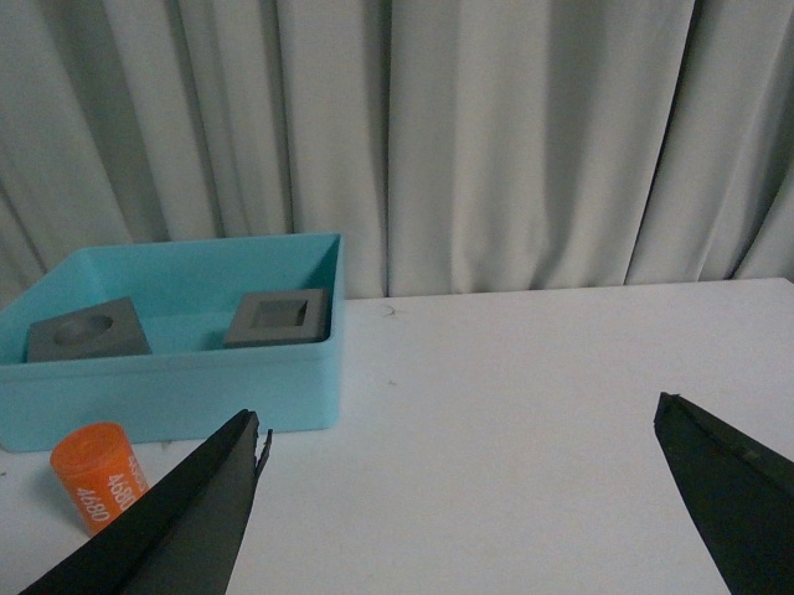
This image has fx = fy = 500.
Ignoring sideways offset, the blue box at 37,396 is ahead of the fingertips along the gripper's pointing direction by 0.235 m.
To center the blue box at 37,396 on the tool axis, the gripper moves 0.307 m left and 0.200 m down.
